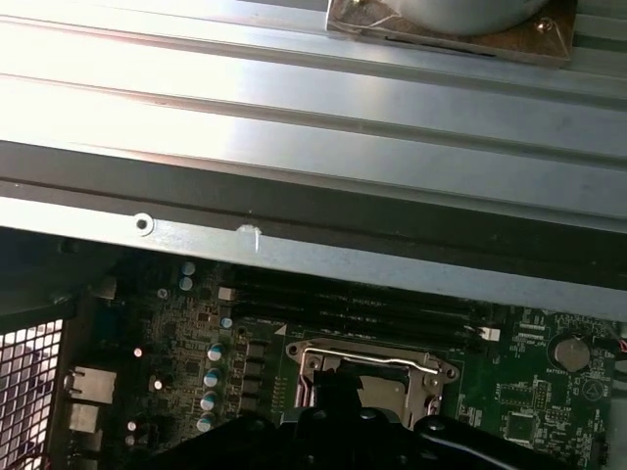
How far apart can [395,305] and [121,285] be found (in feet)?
0.544

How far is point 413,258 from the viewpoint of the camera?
8.3 centimetres

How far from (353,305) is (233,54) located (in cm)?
18.4

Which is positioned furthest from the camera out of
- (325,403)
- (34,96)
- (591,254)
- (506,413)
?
(34,96)

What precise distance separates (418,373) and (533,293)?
0.159 meters

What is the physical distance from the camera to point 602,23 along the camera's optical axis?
26.1 cm

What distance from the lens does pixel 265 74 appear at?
0.852ft

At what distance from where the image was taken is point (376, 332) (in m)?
0.231

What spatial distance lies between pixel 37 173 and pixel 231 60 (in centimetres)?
20.5

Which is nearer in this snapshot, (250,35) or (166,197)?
(166,197)

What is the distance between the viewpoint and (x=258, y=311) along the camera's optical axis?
233mm

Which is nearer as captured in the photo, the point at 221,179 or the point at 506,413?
the point at 221,179

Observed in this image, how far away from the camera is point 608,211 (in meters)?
0.253

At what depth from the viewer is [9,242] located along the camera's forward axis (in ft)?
0.395

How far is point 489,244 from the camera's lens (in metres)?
0.082

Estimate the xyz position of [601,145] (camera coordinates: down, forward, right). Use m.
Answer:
(-0.064, 0.258, 0.193)

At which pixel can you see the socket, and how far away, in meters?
(372, 376), 0.225 meters

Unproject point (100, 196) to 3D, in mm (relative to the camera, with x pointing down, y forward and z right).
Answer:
(-10, 84, -47)
